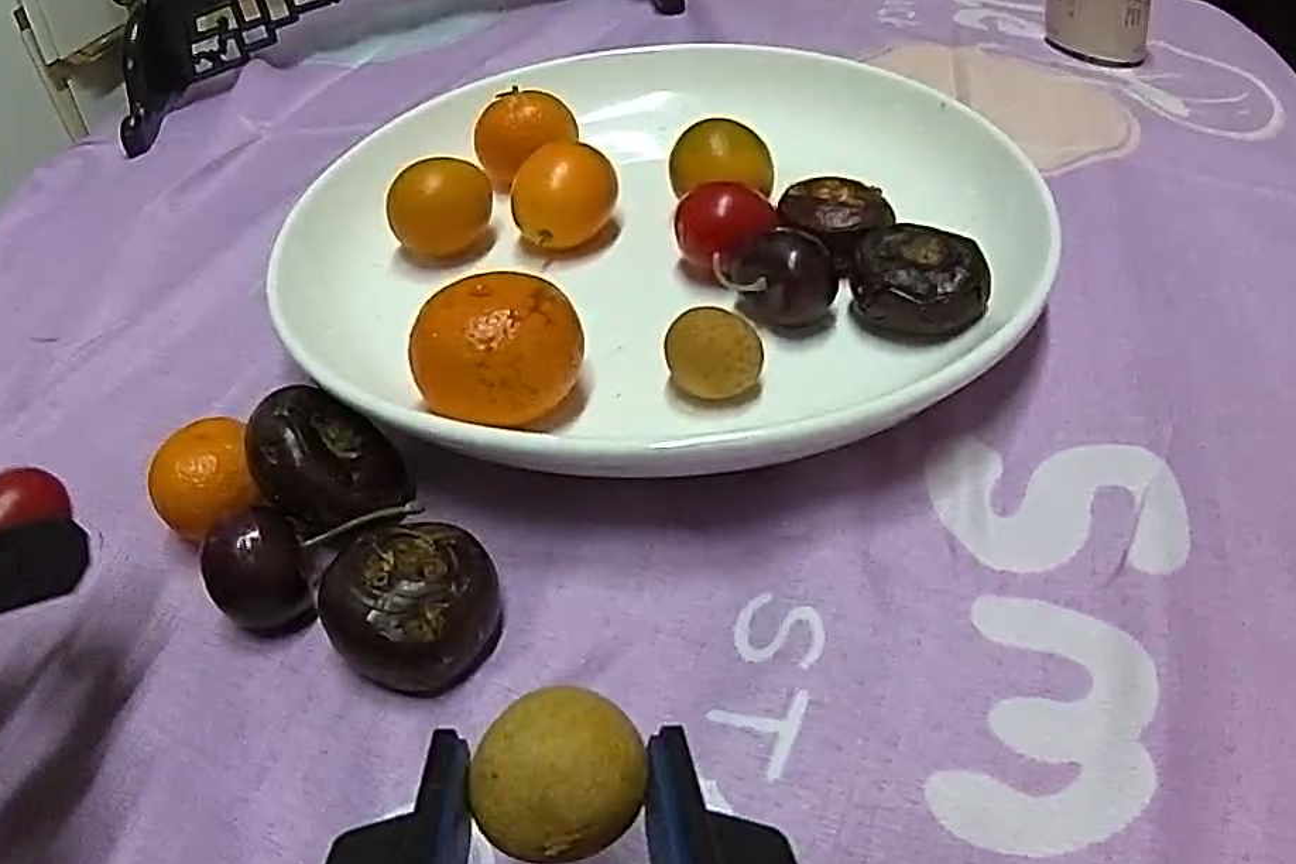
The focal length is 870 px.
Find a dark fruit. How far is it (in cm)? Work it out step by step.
Location: (407, 604)
Opposite edges: (319, 609), (501, 609)
Apparent size = 501 - 319 = 182 px
Real size ~ 4.1 cm
Depth = focal length * real size / apparent size = 870 * 4.1 / 182 = 19.6 cm
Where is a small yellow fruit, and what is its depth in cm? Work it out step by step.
Location: (556, 784)
Opposite edges: (557, 686), (557, 863)
Apparent size = 863 - 686 = 177 px
Real size ~ 2.4 cm
Depth = focal length * real size / apparent size = 870 * 2.4 / 177 = 11.8 cm
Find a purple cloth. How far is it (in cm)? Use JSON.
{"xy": [1223, 650], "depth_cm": 15.7}
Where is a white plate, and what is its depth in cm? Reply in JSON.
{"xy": [345, 292], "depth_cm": 28.0}
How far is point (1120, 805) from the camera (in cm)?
14.3
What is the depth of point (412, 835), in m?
0.092
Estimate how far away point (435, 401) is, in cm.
22.1
